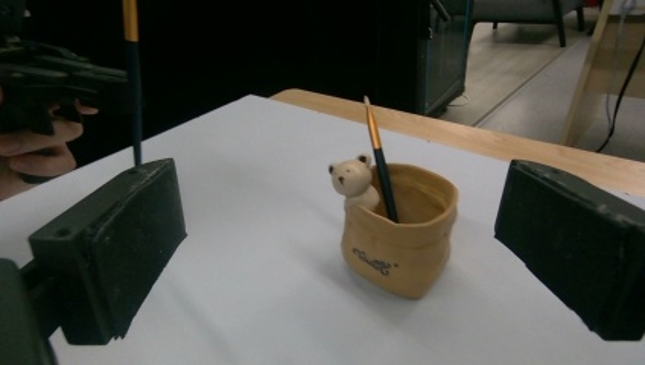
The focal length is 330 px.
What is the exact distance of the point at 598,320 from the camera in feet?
0.21

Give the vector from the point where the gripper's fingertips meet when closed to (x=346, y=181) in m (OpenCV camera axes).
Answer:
(0.007, -0.007, 0.106)

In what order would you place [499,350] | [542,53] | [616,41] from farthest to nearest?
[542,53], [616,41], [499,350]

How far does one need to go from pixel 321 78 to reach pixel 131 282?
168.8 cm

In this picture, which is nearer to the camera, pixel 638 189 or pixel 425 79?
pixel 638 189

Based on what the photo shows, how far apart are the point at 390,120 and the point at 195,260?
0.36 metres

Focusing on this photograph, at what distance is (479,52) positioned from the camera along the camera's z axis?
2.87 m

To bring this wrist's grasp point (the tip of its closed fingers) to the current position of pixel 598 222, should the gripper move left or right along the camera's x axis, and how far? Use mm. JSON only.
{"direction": "right", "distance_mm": 43}

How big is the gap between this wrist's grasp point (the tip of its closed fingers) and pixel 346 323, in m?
0.16

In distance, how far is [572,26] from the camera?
3.10 meters

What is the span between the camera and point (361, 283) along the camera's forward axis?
26.6 centimetres

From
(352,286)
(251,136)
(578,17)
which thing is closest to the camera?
(352,286)

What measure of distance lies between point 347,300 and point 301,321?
38 mm

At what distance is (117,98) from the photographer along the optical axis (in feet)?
0.74

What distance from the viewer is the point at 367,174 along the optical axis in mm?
221

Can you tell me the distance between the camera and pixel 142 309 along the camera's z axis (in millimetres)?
274

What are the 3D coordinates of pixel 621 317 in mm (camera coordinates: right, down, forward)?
(55, 25, 61)

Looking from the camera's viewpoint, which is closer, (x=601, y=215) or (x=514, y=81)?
(x=601, y=215)

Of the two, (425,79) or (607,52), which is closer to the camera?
(607,52)

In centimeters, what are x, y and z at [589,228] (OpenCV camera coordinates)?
(5.2, 0.9, 6.4)

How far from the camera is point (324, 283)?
27.1cm

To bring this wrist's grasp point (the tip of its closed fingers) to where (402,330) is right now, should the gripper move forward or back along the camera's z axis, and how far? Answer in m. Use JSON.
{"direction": "forward", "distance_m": 0.116}

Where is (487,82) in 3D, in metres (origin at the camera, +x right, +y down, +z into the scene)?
(1.161, -0.695, 2.304)

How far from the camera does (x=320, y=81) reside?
1682 millimetres

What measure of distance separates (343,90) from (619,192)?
1.41 m

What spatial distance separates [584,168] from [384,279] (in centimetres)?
29.7

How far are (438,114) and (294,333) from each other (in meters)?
1.95
